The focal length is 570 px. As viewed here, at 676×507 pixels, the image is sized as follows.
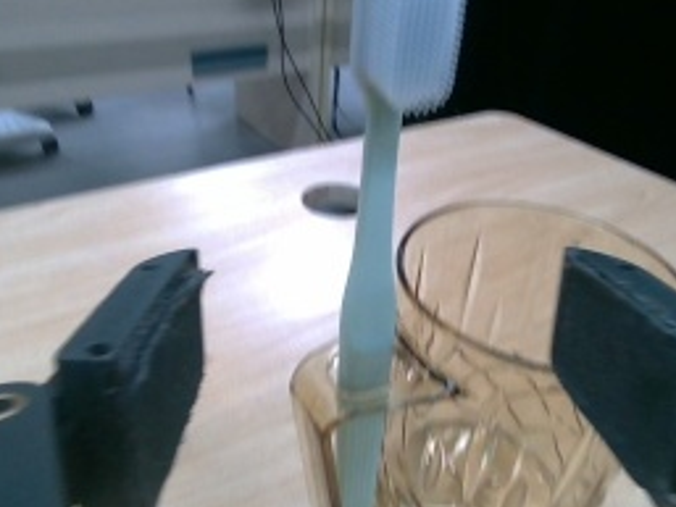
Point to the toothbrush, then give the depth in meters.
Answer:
[380,227], 0.109 meters

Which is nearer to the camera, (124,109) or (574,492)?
(574,492)

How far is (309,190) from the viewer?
407mm

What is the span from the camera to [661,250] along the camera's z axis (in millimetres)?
361

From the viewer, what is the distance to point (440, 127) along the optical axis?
0.530 meters

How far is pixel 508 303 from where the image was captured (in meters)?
0.197

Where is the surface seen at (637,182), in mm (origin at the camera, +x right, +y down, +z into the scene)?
(230, -55, 445)

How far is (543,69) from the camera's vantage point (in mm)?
1408

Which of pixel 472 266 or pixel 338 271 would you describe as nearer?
pixel 472 266

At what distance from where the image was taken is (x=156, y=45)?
133.7 cm

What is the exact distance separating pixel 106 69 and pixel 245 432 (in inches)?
50.78

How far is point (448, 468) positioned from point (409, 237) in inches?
2.54

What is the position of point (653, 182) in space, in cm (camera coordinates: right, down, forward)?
(24.3, -5.5, 44.7)

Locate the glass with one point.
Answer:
(477, 384)

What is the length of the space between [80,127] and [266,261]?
74.71 inches

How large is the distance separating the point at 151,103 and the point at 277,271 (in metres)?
2.056

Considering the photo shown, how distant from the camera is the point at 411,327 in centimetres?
14.3

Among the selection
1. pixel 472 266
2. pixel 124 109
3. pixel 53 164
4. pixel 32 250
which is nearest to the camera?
pixel 472 266

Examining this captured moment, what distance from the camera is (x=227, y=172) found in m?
0.424
